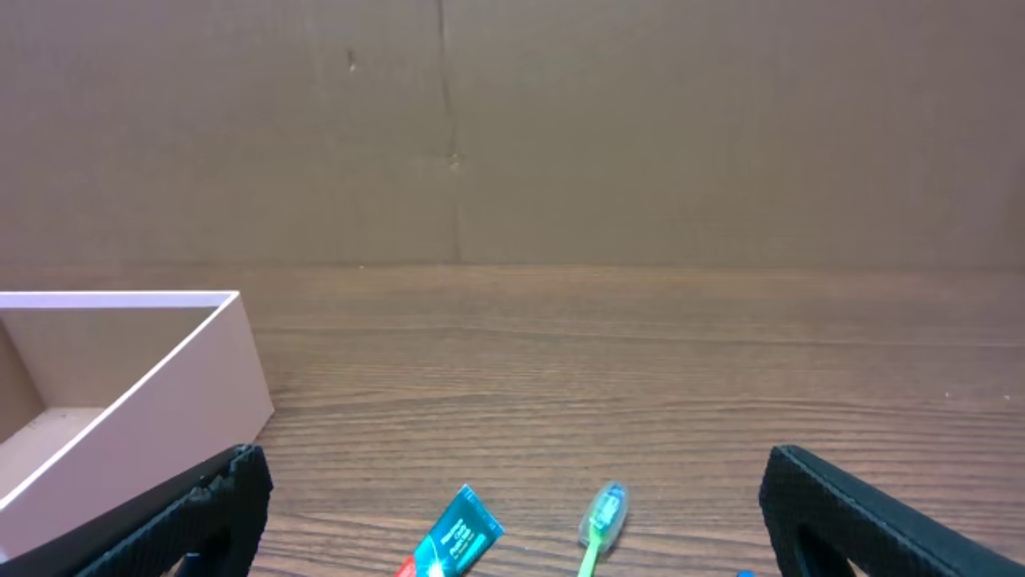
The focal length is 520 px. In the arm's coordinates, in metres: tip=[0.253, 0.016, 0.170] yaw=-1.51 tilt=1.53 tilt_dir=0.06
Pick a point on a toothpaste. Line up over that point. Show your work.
Toothpaste: at (457, 534)
Spot straight below the gripper: below the picture
Error right in the picture ≈ -0.032 m
Error up in the picture ≈ 0.118 m
Picture right, in the arm's axes = (cos(yaw), sin(yaw)) = (cos(-1.51), sin(-1.51)) = (0.061, -0.998)
Picture up, in the arm's axes = (-sin(yaw), cos(yaw)) = (0.998, 0.061)
Move = error right × picture right + error up × picture up = -0.032 × (0.061, -0.998) + 0.118 × (0.998, 0.061) = (0.116, 0.039) m
New position = tip + move = (0.253, 0.016) + (0.116, 0.039) = (0.369, 0.055) m
Distance to move = √(0.116² + 0.039²) = 0.122 m
Lined up already (within 0.02 m)? 0.122 ≥ 0.02, so no
